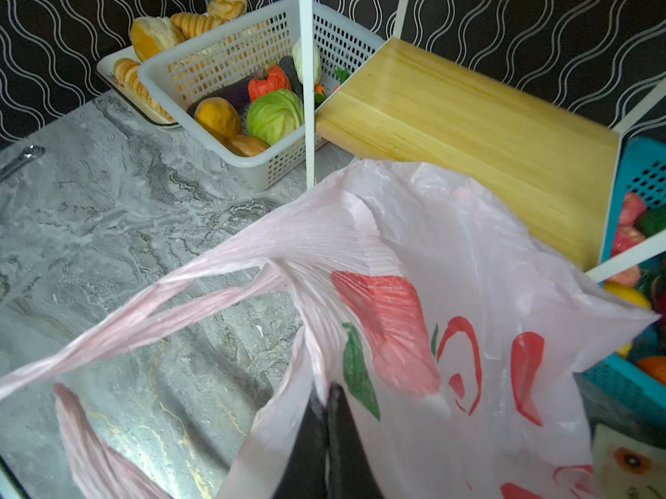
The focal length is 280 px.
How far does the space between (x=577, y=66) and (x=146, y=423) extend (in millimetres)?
702

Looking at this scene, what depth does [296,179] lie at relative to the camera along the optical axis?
0.458 metres

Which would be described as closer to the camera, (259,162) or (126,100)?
(259,162)

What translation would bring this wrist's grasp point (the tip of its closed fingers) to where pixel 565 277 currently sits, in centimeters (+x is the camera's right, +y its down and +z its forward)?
(15.2, -3.1, 8.6)

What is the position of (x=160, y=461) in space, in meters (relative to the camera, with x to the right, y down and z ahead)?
(-0.177, 0.205, 0.287)

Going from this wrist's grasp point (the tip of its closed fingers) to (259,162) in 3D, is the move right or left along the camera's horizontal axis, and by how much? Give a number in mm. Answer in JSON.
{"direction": "left", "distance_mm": 86}

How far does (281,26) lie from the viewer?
1.711 ft

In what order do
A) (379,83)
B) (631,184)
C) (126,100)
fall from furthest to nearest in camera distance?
(126,100), (631,184), (379,83)

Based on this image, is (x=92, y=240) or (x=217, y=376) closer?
(x=217, y=376)

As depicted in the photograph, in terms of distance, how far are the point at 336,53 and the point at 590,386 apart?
24.41 inches

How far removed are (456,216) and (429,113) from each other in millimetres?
163

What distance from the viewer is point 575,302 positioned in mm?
181

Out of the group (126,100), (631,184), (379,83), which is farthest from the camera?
(126,100)

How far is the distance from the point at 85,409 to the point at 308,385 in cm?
34.5

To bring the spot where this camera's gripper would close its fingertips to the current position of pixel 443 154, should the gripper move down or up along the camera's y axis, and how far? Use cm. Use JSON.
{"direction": "up", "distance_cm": 13.8}

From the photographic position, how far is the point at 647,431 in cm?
33.4

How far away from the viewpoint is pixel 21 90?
465mm

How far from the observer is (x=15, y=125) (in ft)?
1.581

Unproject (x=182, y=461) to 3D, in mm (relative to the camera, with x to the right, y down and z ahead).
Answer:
(-156, 205, 289)

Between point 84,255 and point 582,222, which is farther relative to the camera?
point 84,255

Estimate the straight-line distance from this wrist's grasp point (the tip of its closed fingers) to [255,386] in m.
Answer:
0.265

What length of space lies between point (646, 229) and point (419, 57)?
0.384m

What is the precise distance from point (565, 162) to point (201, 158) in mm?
496

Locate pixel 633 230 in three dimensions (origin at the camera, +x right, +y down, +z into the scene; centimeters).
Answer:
(42.0, -2.5, 40.0)

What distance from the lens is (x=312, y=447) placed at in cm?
6.8

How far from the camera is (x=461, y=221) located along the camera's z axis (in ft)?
0.646

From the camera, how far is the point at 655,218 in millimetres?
389
